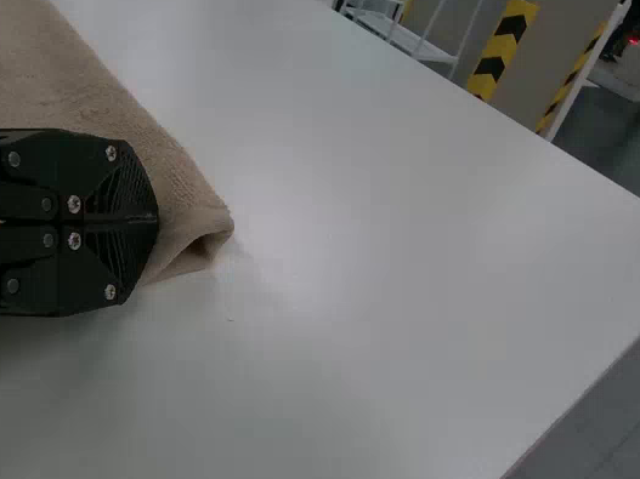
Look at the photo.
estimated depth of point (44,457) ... 13.3 centimeters
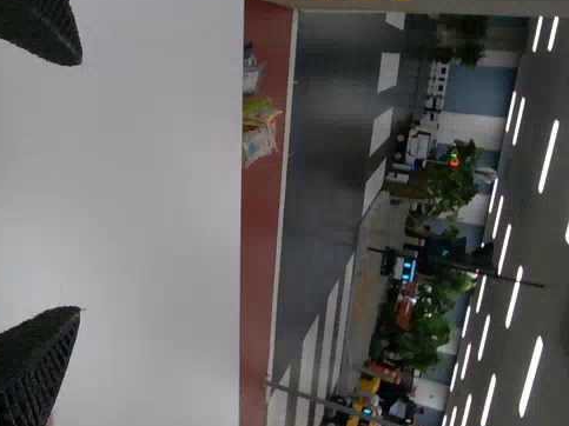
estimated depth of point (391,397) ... 960.4 centimeters
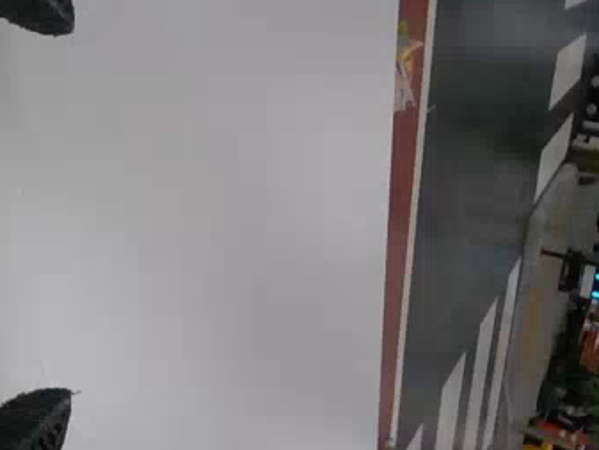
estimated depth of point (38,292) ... 27.3 centimeters
